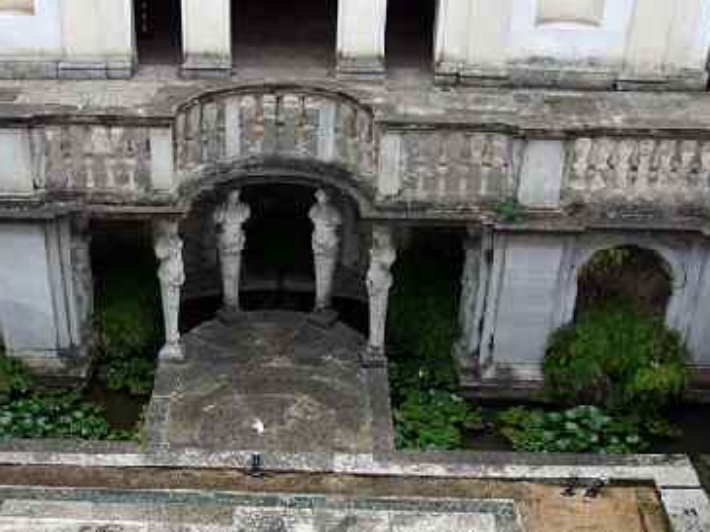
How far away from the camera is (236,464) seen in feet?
43.0

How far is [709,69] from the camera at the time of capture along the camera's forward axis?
723 inches

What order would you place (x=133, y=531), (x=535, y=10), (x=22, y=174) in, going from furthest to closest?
1. (x=535, y=10)
2. (x=22, y=174)
3. (x=133, y=531)

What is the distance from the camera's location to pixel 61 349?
15.8m

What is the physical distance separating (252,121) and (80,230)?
282 centimetres

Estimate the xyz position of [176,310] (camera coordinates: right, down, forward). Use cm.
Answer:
(-252, 63, 1563)

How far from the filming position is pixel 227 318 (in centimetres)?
1663

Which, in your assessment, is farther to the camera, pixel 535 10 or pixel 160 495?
pixel 535 10

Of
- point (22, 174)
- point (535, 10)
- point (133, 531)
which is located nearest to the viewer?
point (133, 531)

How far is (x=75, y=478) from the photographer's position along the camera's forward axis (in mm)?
13034

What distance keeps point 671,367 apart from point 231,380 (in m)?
6.01

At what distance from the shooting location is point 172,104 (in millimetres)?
14355

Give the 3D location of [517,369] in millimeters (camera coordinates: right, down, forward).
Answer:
(2308, 1472, 16101)

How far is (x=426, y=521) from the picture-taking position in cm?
1251

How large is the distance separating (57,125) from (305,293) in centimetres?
544

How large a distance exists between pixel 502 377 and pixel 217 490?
200 inches

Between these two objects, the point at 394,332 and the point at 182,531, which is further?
the point at 394,332

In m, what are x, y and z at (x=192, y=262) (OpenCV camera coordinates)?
(-2.63, -0.06, 17.85)

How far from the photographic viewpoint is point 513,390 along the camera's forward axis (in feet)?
52.8

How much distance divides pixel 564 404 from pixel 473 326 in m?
1.67

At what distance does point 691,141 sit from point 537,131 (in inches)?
79.7

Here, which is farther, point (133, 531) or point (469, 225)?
point (469, 225)

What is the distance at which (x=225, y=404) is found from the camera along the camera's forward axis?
15.0 meters
